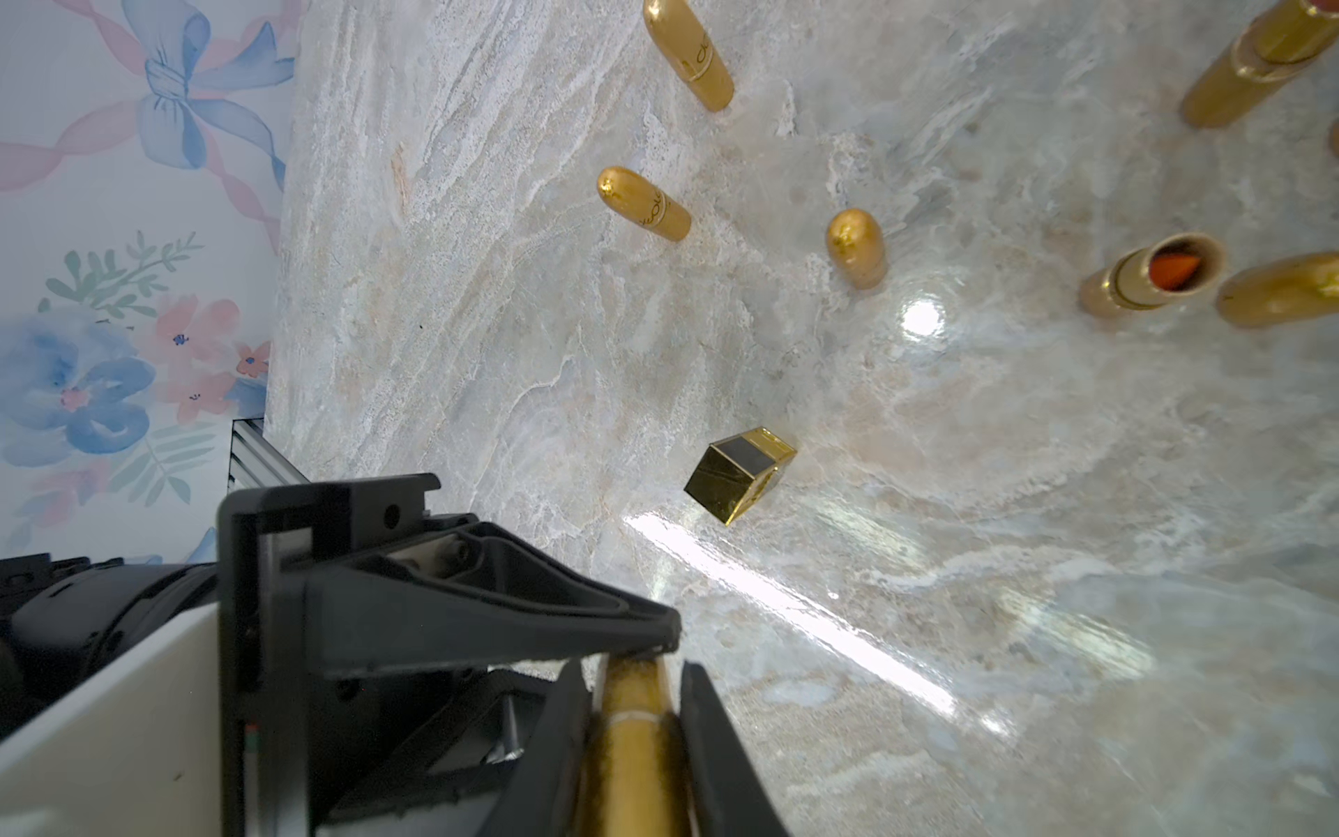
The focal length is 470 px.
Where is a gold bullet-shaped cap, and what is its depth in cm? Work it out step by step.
Position in the image: (853, 231)
Edge pixels: (829, 253), (883, 245)
Apparent size = sqrt((883 - 829)**2 + (253 - 245)**2) = 55 px
Actual size ~ 2.0 cm
Depth = focal length * actual size / apparent size = 470 * 2.0 / 55 = 17.1 cm
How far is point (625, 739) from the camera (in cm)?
7.8
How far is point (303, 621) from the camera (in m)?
0.096
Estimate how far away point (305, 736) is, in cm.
9.6
